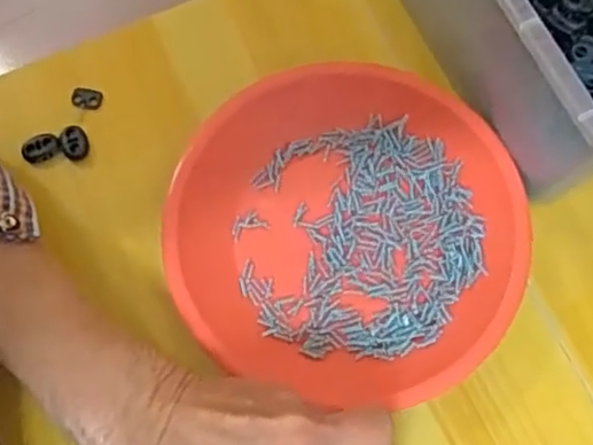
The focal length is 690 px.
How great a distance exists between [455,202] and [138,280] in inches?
7.37

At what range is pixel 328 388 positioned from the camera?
356mm

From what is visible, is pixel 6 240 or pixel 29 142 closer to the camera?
pixel 6 240

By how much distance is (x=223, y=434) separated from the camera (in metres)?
0.290

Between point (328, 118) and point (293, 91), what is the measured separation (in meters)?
0.027

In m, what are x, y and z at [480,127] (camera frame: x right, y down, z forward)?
(0.104, -0.054, 0.387)

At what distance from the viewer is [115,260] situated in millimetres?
396

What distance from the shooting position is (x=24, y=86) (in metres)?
0.427

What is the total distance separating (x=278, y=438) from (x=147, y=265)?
5.91 inches

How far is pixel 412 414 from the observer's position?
1.202 feet

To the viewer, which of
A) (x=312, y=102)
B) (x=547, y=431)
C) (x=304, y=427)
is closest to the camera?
(x=304, y=427)

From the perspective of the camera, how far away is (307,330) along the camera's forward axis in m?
0.378

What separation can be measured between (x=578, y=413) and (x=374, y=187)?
6.65 inches

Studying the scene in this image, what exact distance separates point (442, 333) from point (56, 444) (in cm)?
21.1

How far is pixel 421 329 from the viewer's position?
1.222 ft

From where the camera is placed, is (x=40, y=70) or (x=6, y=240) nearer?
(x=6, y=240)

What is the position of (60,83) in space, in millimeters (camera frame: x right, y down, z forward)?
(-145, -86, 428)

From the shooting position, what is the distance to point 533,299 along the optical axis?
0.383 m

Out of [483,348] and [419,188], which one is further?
[419,188]

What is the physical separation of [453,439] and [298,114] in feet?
0.662

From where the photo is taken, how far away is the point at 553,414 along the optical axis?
371mm

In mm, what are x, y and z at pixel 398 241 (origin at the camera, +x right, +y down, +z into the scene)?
(58, 11, 391)

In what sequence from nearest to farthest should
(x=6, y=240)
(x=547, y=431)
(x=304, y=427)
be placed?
(x=304, y=427) → (x=6, y=240) → (x=547, y=431)
